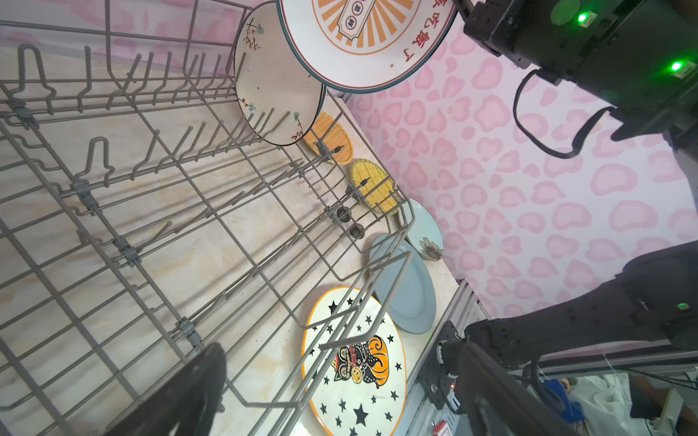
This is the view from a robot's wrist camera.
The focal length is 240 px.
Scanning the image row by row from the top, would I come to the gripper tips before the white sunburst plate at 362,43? no
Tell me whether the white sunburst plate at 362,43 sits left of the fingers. no
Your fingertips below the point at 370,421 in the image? no
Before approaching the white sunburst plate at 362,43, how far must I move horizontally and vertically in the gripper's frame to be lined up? 3.1 cm to the right / 13.1 cm up
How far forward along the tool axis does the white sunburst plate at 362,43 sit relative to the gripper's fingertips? 27.7 cm
